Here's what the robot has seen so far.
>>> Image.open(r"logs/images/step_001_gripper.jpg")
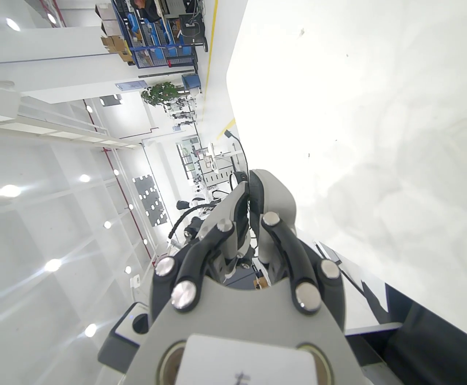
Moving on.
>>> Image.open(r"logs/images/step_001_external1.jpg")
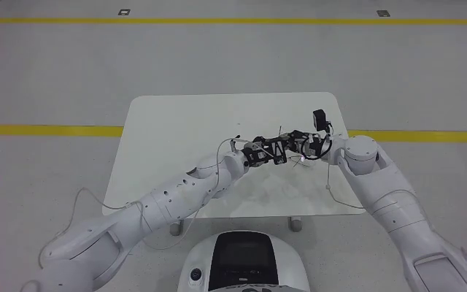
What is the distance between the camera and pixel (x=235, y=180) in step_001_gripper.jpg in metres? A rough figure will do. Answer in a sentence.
The distance from the camera to pixel (x=235, y=180) in step_001_gripper.jpg is 3.2 metres.
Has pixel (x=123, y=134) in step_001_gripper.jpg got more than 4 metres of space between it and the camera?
Yep.
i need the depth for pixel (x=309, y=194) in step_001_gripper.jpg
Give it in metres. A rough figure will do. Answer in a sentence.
The z-distance from the camera to pixel (x=309, y=194) in step_001_gripper.jpg is 0.4 metres.
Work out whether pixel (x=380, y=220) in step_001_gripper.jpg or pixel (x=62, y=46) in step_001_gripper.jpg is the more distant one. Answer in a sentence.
Between pixel (x=62, y=46) in step_001_gripper.jpg and pixel (x=380, y=220) in step_001_gripper.jpg, the one that lies farther from the camera is pixel (x=62, y=46) in step_001_gripper.jpg.
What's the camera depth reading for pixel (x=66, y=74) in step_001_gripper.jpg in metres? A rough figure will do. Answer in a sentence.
The z-distance from the camera to pixel (x=66, y=74) in step_001_gripper.jpg is 3.6 metres.
